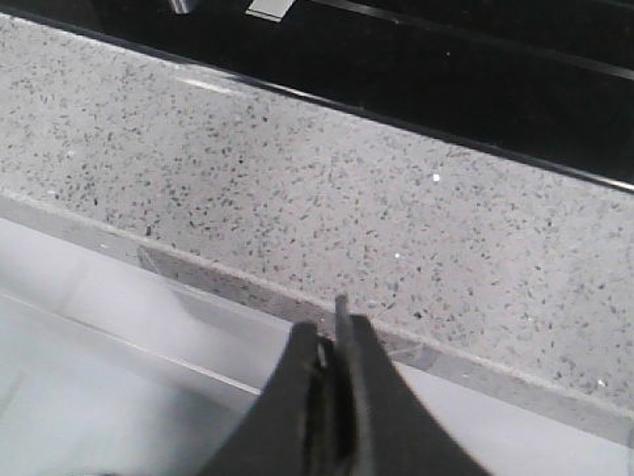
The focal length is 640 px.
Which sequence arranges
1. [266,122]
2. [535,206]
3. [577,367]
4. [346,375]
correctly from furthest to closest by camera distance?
[266,122] > [535,206] > [577,367] > [346,375]

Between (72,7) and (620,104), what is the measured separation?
25.9 cm

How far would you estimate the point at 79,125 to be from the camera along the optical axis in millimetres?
289

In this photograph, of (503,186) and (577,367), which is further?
(503,186)

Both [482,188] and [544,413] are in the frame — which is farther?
[482,188]

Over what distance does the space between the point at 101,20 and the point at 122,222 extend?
0.110m

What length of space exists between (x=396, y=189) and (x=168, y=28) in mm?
137

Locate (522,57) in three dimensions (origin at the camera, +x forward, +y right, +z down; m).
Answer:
(0.286, 0.092, -0.081)

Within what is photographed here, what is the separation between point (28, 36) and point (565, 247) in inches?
10.43

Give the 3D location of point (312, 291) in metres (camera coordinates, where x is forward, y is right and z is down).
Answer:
(0.252, -0.002, 0.021)

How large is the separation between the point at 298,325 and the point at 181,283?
6.28 inches

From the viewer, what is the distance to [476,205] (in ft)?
0.861

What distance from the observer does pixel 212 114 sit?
0.287 m

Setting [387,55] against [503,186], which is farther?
[387,55]

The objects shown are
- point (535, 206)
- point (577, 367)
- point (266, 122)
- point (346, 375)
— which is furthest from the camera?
point (266, 122)

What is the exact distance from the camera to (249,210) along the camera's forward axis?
26.7cm

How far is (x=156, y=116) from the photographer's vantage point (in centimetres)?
28.8

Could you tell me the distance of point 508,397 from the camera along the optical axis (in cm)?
24.3

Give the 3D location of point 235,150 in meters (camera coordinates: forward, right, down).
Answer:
(0.279, -0.036, -0.038)

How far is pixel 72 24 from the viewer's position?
0.310 meters

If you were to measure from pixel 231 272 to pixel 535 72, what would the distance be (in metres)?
0.159

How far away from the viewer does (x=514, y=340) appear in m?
0.240

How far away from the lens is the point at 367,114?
280 millimetres
